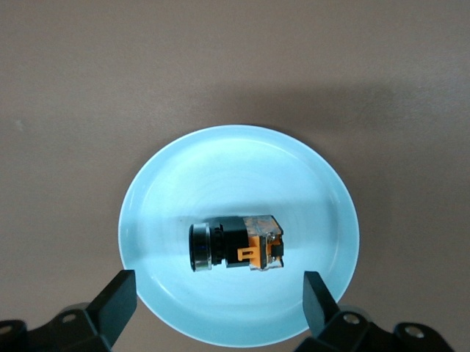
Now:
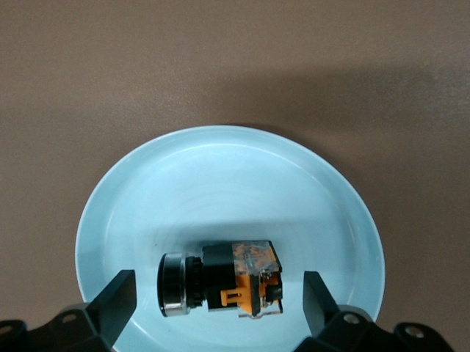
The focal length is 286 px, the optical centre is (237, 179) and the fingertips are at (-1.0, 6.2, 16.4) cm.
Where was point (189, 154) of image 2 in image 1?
[209, 147]
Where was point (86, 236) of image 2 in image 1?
[127, 212]
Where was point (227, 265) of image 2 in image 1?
[241, 230]
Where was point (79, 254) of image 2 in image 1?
[121, 228]
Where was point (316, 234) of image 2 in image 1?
[308, 210]
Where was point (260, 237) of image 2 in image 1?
[264, 213]
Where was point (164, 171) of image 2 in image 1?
[190, 161]
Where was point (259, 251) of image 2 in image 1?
[264, 222]
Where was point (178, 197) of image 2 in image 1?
[200, 181]
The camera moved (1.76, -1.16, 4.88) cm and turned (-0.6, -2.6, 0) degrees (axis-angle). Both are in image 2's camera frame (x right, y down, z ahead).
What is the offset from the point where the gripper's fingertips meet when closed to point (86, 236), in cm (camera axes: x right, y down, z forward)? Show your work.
Match in image 1: (127, 212)
Lens distortion: small
Corrected for the turn = (127, 212) rotated by (0.6, 2.6, 0) degrees = (142, 208)
Parallax in x = 142 - 86 = 56 px
Pixels from centre = 142 - 237 = -95 px
Depth = (focal length * move right - pixels from centre * move ahead) / parallax = (286 * 1.76 - (-95) * 4.88) / 56 = (503.36 - (-463.6)) / 56 = 966.96 / 56 = 17.3 cm
Right of the camera = (x - centre x) * depth / focal length = (86 - 237) * 17.3 / 286 = -9.1 cm
Down from the camera = (y - centre y) * depth / focal length = (236 - 179) * 17.3 / 286 = 3.4 cm
From the fingertips = (right, down, depth) - fingertips = (-9.1, 3.4, 17.3) - (-1.0, 6.2, 16.4) = (-8.1, -2.8, 0.9) cm
Would the fingertips close on that exact spot? no
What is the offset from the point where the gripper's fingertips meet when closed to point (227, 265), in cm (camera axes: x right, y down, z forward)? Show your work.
Match in image 1: (241, 230)
Lens distortion: small
Corrected for the turn = (241, 230) rotated by (0.6, 2.6, 0) degrees = (254, 227)
Parallax in y = 227 - 265 = -38 px
Pixels from centre = 227 - 179 = 48 px
Depth = (focal length * move down - pixels from centre * move ahead) / parallax = (286 * (-1.16) - 48 * 4.88) / (-38) = (-331.76 - 234.24) / (-38) = -566 / (-38) = 14.9 cm
Right of the camera = (x - centre x) * depth / focal length = (227 - 237) * 14.9 / 286 = -0.5 cm
Down from the camera = (y - centre y) * depth / focal length = (265 - 179) * 14.9 / 286 = 4.5 cm
From the fingertips = (right, down, depth) - fingertips = (-0.5, 4.5, 14.9) - (-1.0, 6.2, 16.4) = (0.5, -1.7, -1.5) cm
Would the fingertips close on that exact spot? no
